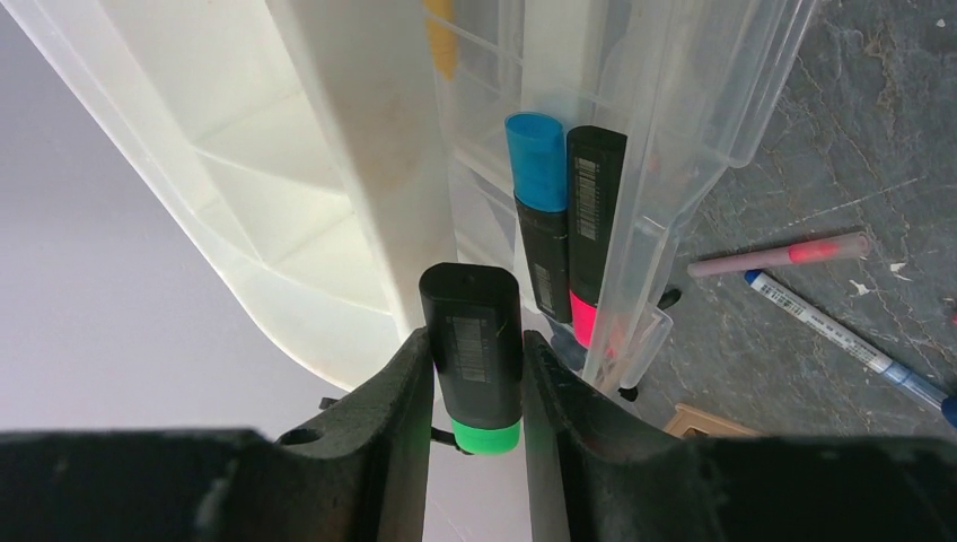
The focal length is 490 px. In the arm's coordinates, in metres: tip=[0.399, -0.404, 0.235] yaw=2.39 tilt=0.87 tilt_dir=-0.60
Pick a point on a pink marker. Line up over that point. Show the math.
Pink marker: at (842, 247)
Going straight down, the gripper lands at: (612, 229)
Error right in the image ~ 0.061 m
Error up in the image ~ -0.078 m
Image right, in the arm's axes = (cos(yaw), sin(yaw)) = (cos(2.39), sin(2.39)) = (-0.731, 0.683)
Image up, in the arm's axes = (-sin(yaw), cos(yaw)) = (-0.683, -0.731)
Move = error right * image right + error up * image up = 0.061 * (-0.731, 0.683) + (-0.078) * (-0.683, -0.731) = (0.009, 0.099) m
Goal = tip + move = (0.399, -0.404) + (0.009, 0.099) = (0.408, -0.305) m
Distance to move = sqrt(0.009**2 + 0.099**2) = 0.099 m
Lined up already (within 0.02 m)? 0.099 >= 0.02, so no
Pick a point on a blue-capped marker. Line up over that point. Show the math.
Blue-capped marker: at (898, 375)
Going straight down, the gripper lands at: (612, 229)
Error right in the image ~ 0.131 m
Error up in the image ~ -0.135 m
Image right, in the arm's axes = (cos(yaw), sin(yaw)) = (cos(2.39), sin(2.39)) = (-0.731, 0.683)
Image up, in the arm's axes = (-sin(yaw), cos(yaw)) = (-0.683, -0.731)
Move = error right * image right + error up * image up = 0.131 * (-0.731, 0.683) + (-0.135) * (-0.683, -0.731) = (-0.004, 0.188) m
Goal = tip + move = (0.399, -0.404) + (-0.004, 0.188) = (0.395, -0.216) m
Distance to move = sqrt((-0.004)**2 + 0.188**2) = 0.188 m
Lined up already (within 0.02 m)? 0.188 >= 0.02, so no
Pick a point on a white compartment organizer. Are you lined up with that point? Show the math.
White compartment organizer: at (357, 132)
Going straight down, the gripper lands at: (612, 229)
Error right in the image ~ -0.035 m
Error up in the image ~ 0.059 m
Image right, in the arm's axes = (cos(yaw), sin(yaw)) = (cos(2.39), sin(2.39)) = (-0.731, 0.683)
Image up, in the arm's axes = (-sin(yaw), cos(yaw)) = (-0.683, -0.731)
Move = error right * image right + error up * image up = -0.035 * (-0.731, 0.683) + 0.059 * (-0.683, -0.731) = (-0.015, -0.067) m
Goal = tip + move = (0.399, -0.404) + (-0.015, -0.067) = (0.384, -0.471) m
Distance to move = sqrt((-0.015)**2 + (-0.067)**2) = 0.069 m
Lined up (within 0.02 m)? 0.069 >= 0.02, so no
